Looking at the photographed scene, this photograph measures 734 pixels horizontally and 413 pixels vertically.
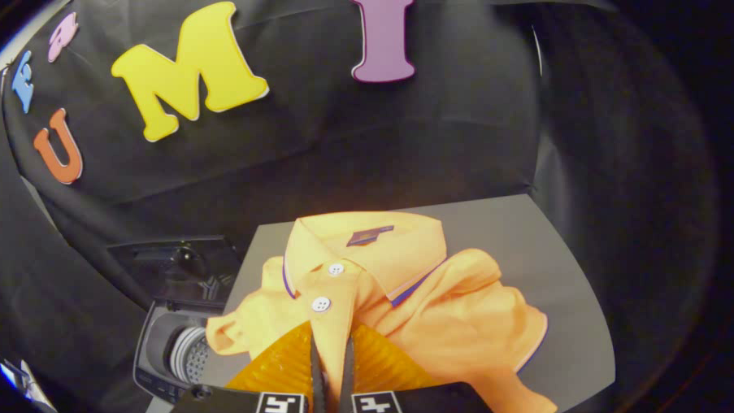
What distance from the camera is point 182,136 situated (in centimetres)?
51.6

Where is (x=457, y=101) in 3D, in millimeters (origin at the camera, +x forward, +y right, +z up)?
(539, 216, 280)

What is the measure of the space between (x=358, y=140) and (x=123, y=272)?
123.9 centimetres

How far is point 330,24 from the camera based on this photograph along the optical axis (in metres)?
0.409

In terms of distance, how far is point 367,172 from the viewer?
689 mm

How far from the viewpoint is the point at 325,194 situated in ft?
2.363

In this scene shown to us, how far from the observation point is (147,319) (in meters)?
0.422

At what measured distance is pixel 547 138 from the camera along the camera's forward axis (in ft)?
1.666

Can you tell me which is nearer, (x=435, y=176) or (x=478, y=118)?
(x=478, y=118)

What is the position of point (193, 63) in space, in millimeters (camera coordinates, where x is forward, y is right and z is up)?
(396, -365, 375)

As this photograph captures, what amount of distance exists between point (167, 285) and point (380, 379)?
538 mm

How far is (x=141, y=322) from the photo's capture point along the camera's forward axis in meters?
0.848

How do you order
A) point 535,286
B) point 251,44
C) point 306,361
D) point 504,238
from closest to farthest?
point 306,361 → point 535,286 → point 504,238 → point 251,44

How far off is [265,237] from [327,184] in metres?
0.381

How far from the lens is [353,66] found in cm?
48.8

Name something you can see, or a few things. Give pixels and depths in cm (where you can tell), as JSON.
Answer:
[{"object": "small toy washing machine", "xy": [177, 345], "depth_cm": 41.0}, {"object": "orange polo shirt", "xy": [425, 304]}, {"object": "grey tabletop", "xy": [539, 247], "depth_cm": 22.3}]

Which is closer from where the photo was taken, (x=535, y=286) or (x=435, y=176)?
(x=535, y=286)

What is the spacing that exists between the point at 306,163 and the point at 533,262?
22.27 inches
